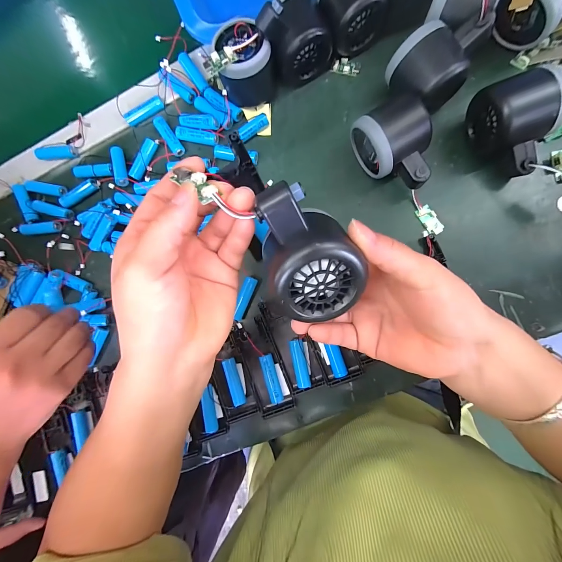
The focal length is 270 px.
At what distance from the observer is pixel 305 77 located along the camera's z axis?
0.30 meters

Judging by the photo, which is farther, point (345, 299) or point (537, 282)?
point (537, 282)

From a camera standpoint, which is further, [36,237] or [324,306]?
[36,237]

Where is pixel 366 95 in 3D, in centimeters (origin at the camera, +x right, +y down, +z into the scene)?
(9.3, -20.1, 29.8)

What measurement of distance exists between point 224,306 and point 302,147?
0.726 ft

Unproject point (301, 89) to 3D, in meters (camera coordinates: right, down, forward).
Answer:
(0.023, -0.216, 0.311)

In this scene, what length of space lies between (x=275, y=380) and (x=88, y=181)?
324 mm

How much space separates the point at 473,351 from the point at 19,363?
0.994 ft

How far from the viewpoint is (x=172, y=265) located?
0.14 m

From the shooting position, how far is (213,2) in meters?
0.32

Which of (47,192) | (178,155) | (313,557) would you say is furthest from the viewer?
(47,192)

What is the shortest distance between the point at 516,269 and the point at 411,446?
7.78 inches

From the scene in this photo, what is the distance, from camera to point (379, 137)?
241mm

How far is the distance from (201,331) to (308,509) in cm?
13.4

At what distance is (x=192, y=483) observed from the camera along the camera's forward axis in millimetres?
616

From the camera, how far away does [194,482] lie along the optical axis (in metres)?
0.62

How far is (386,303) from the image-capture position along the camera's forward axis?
0.20m

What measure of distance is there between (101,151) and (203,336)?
0.32 metres

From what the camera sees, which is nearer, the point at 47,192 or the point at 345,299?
the point at 345,299

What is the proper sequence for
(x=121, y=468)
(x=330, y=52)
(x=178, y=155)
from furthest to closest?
1. (x=178, y=155)
2. (x=330, y=52)
3. (x=121, y=468)

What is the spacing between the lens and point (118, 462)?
0.586 ft

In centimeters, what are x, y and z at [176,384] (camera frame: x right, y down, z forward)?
(-6.2, 6.1, 16.2)

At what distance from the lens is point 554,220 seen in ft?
0.87
